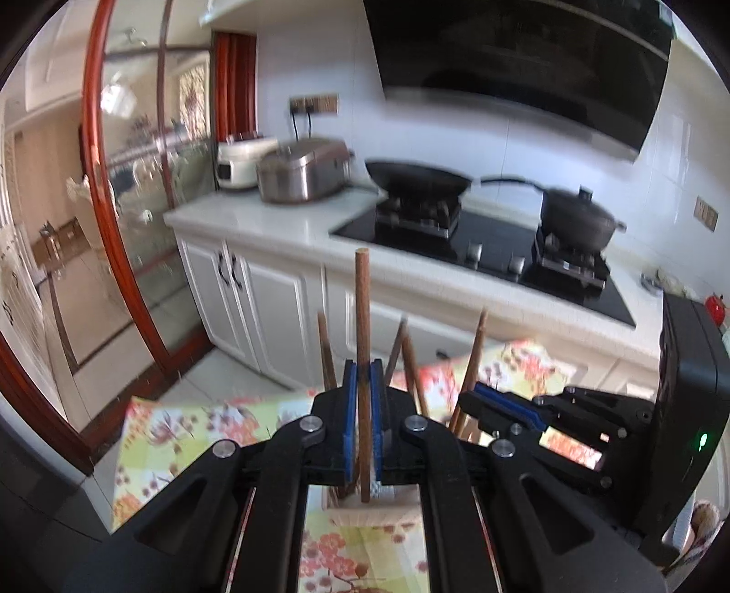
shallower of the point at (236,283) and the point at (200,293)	the point at (236,283)
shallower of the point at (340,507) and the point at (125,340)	the point at (340,507)
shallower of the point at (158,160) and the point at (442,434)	the point at (442,434)
